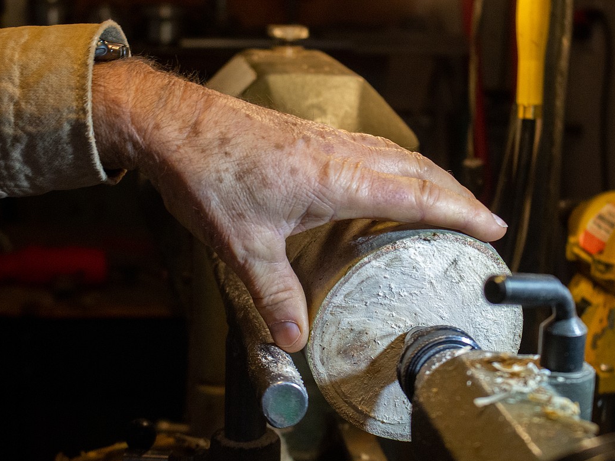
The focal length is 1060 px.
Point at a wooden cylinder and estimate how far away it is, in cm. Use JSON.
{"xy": [391, 305], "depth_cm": 51.4}
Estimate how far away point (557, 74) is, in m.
0.743
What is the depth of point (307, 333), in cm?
51.9
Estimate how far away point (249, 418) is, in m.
0.557
